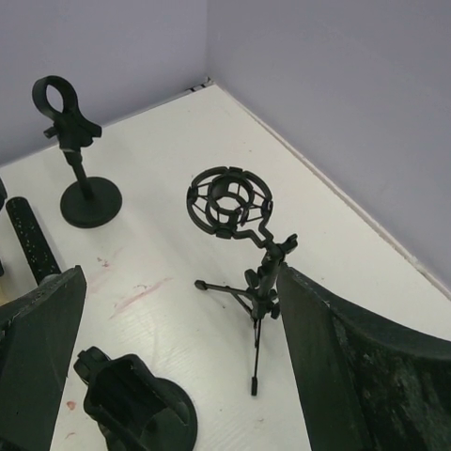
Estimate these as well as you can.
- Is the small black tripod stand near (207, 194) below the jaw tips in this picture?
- No
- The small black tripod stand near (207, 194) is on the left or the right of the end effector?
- Right
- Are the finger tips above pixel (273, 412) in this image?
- Yes
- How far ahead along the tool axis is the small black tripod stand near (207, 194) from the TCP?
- Approximately 0.211 m
